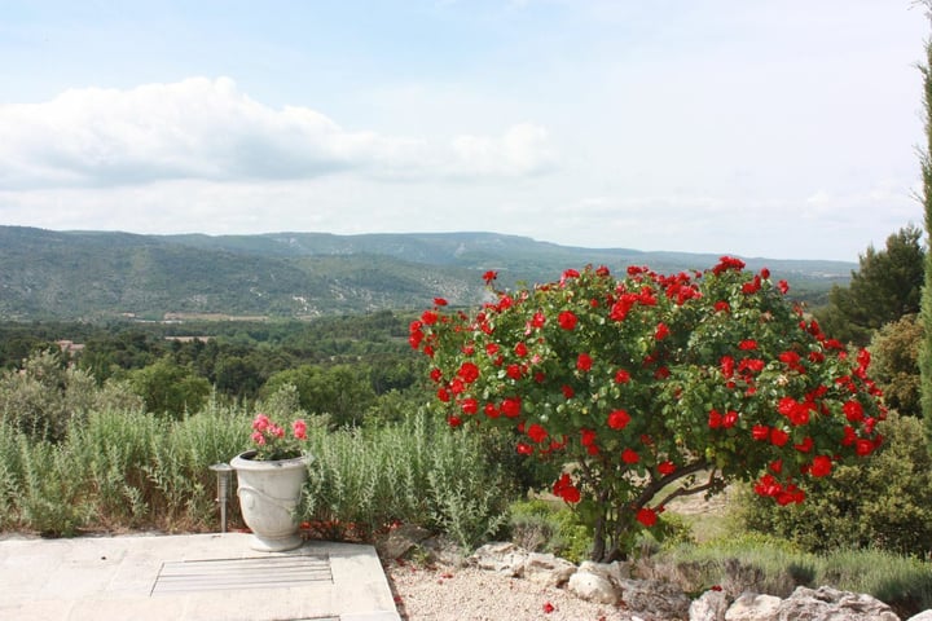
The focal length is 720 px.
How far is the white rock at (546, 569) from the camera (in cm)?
480.5
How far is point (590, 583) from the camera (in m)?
4.523
